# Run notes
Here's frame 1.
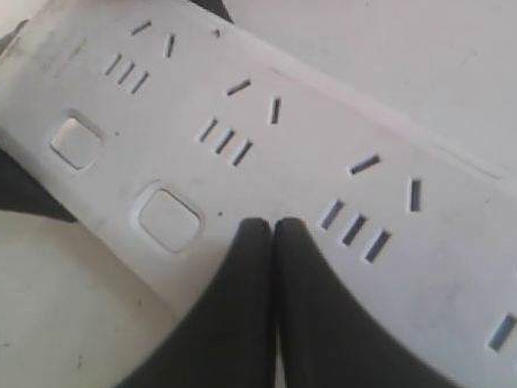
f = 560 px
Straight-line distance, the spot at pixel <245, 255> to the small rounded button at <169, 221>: 28 mm.
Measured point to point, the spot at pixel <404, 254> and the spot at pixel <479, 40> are 75 mm apart.
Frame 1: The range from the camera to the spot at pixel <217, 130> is 135 mm.
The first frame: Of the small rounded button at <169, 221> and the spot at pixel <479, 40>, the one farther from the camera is the spot at pixel <479, 40>.
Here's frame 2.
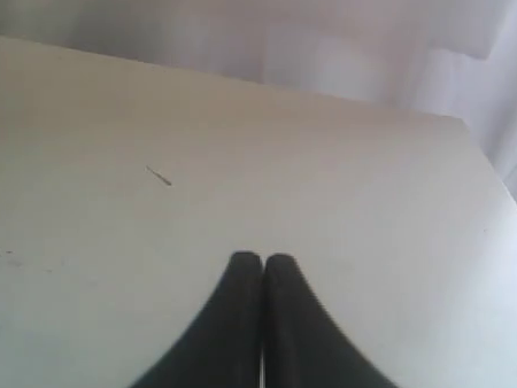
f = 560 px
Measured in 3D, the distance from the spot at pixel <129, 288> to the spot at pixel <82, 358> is 57 mm.
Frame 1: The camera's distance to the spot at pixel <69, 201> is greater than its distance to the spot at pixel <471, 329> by 32 mm.
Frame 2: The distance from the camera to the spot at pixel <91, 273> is 369 mm.
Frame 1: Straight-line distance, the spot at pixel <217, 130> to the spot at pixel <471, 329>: 69 mm.
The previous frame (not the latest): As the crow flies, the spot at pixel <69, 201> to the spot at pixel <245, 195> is 45 mm.
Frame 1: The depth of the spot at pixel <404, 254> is 115 mm.
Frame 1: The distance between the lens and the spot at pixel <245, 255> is 110 mm.
